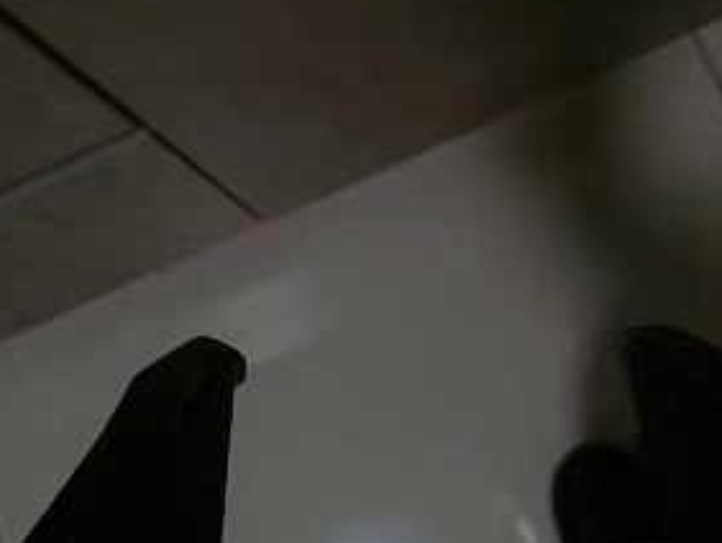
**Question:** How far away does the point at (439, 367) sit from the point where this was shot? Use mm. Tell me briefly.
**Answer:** 682 mm from the camera.

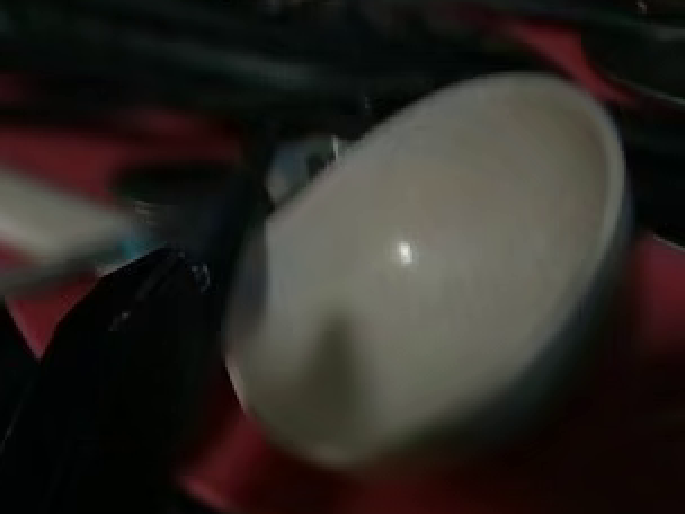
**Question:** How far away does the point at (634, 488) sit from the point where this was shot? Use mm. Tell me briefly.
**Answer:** 146 mm from the camera.

